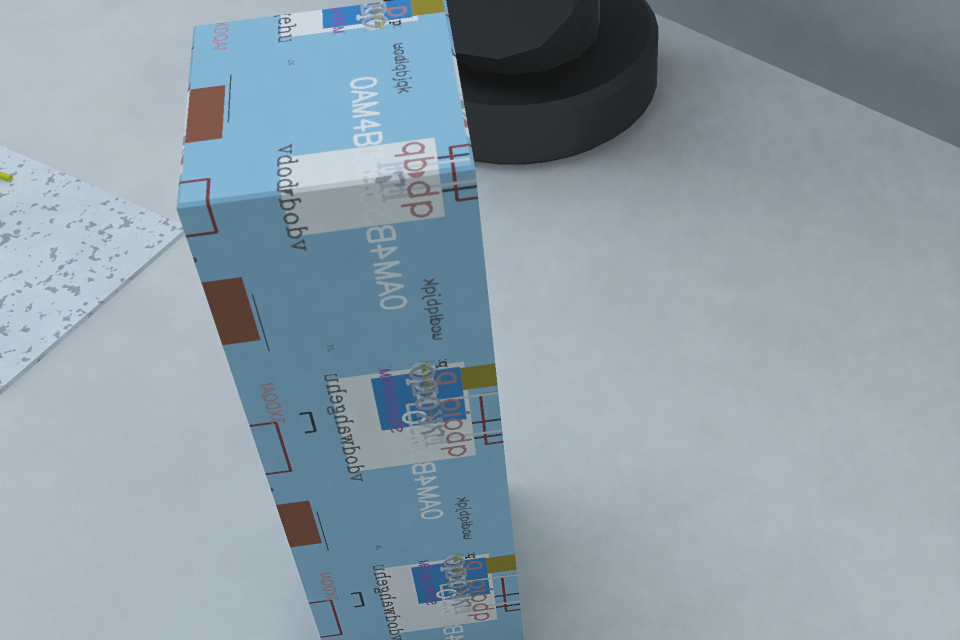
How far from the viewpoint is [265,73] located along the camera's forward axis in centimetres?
29.6

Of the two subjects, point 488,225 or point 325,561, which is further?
point 488,225

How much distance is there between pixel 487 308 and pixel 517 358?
0.702ft

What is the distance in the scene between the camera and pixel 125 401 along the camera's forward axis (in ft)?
1.672

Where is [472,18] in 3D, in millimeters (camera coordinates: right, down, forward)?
(-3, -135, 552)

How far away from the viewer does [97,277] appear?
1.838 ft

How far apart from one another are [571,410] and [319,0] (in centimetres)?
34.4

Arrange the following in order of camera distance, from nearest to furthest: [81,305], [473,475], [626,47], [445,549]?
[473,475] → [445,549] → [81,305] → [626,47]

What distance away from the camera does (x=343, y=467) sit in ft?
1.096

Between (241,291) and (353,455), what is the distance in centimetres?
6.7

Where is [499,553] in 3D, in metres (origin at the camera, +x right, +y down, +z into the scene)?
(0.006, 0.071, 0.372)

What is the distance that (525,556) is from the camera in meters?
0.442

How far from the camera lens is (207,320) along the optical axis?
53.9cm

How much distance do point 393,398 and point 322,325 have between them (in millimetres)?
33

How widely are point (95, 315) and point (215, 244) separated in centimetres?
29.6

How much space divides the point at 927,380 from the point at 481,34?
0.799 feet

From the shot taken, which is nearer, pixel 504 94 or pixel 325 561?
pixel 325 561

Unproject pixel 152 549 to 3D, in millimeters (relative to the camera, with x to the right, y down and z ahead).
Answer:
(-122, 85, 457)

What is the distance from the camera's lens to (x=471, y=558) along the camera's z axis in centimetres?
37.2

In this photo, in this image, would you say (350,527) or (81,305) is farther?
(81,305)

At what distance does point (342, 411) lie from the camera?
31.7 centimetres

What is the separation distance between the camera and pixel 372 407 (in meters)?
0.318

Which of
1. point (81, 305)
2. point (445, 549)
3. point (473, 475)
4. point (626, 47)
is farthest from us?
point (626, 47)
